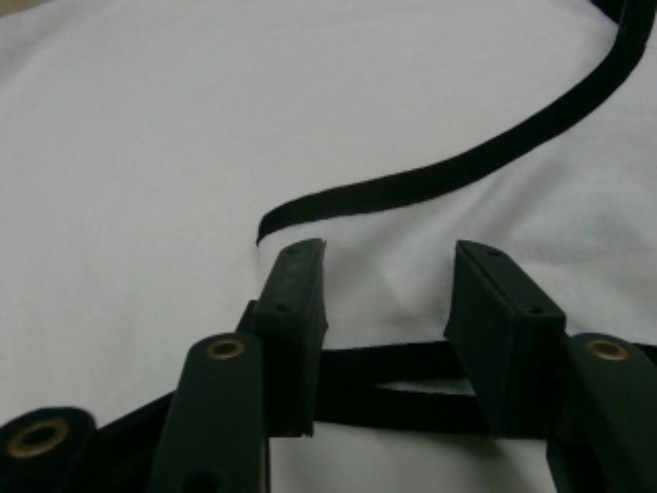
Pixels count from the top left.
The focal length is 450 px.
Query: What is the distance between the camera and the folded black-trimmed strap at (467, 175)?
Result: 5 inches.
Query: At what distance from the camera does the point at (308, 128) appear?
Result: 6 inches.
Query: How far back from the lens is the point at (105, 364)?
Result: 5 inches.
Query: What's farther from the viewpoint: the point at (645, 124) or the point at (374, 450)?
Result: The point at (645, 124).
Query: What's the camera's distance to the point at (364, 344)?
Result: 4 inches.
